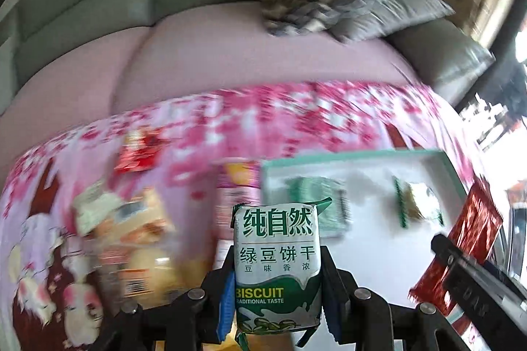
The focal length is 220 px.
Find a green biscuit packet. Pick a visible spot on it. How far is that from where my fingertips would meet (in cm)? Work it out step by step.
Where the fingertips would meet: pixel (276, 253), depth: about 13.1 cm
Green biscuit packet: pixel (278, 281), depth: about 9.3 cm
Forward = object depth - fingertip depth = 9.3 - 13.1 = -3.8 cm
Right of the fingertips: about 0.1 cm
Down from the fingertips: about 0.3 cm
Distance = sqrt(forward^2 + right^2 + down^2) = sqrt((-3.8)^2 + 0.1^2 + 0.3^2) = 3.8 cm
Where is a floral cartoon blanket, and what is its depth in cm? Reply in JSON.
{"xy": [282, 115], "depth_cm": 31.0}
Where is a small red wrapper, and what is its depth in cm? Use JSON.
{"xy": [142, 144], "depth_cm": 22.2}
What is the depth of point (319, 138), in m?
0.295
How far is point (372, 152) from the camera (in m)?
0.264
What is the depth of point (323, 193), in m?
0.227
